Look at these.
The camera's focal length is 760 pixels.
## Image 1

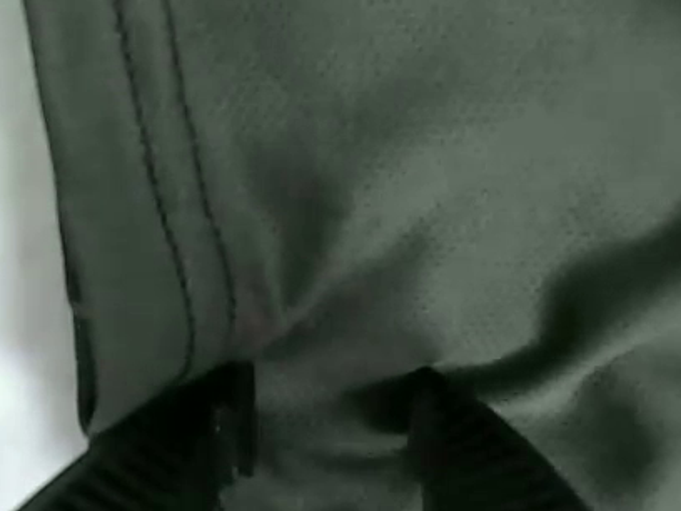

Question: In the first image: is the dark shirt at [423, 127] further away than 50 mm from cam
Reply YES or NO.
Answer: YES

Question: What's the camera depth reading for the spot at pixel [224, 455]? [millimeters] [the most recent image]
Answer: 125 mm

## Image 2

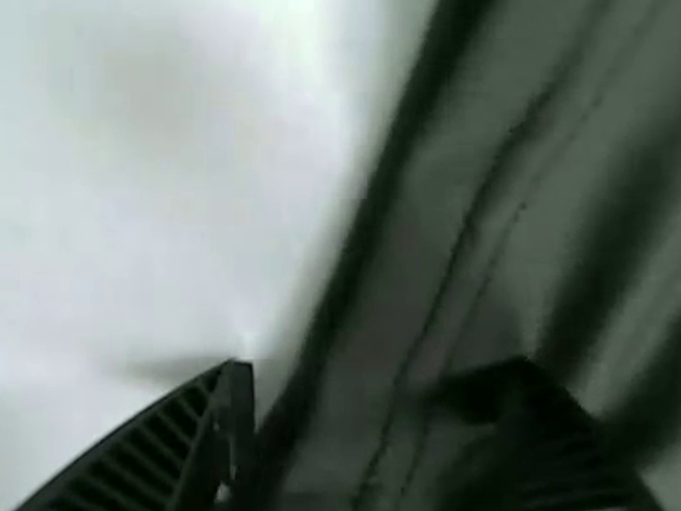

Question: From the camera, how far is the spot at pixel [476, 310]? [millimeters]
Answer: 130 mm

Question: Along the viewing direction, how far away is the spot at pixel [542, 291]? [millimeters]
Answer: 129 mm

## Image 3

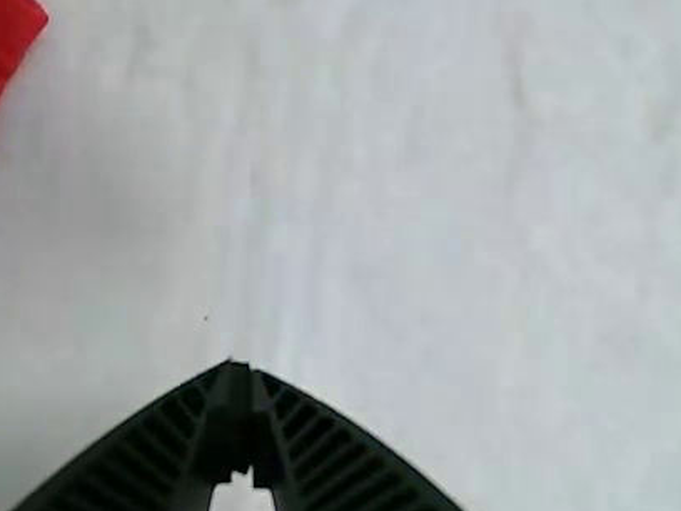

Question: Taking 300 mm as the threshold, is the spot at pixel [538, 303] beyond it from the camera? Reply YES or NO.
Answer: NO

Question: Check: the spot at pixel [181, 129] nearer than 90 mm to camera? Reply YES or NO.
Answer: NO

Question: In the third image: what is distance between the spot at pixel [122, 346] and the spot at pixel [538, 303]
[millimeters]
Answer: 92 mm

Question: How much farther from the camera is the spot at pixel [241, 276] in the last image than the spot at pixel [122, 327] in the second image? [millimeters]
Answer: 29 mm

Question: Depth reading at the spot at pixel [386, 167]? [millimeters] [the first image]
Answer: 119 mm

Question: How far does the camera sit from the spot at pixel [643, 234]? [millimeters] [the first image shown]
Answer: 132 mm

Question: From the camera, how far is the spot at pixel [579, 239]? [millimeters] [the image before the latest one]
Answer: 126 mm

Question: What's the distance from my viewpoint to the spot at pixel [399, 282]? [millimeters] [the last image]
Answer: 166 mm

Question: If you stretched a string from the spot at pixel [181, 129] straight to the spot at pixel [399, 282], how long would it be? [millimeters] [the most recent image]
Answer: 57 mm

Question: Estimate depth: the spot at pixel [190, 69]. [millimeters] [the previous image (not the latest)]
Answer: 118 mm

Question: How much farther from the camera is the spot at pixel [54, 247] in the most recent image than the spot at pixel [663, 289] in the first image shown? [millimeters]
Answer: 31 mm

